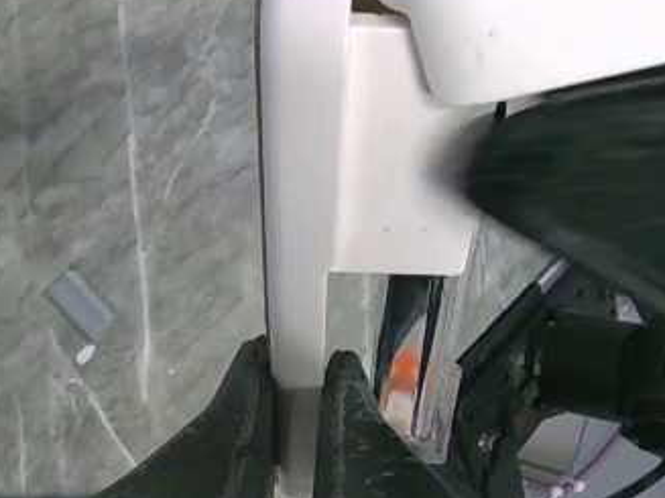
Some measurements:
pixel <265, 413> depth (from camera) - 107 millimeters.
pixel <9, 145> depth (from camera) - 259 millimeters.
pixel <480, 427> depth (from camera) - 461 millimeters.
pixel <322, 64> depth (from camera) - 86 millimeters.
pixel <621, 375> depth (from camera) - 454 millimeters.
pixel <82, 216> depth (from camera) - 280 millimeters.
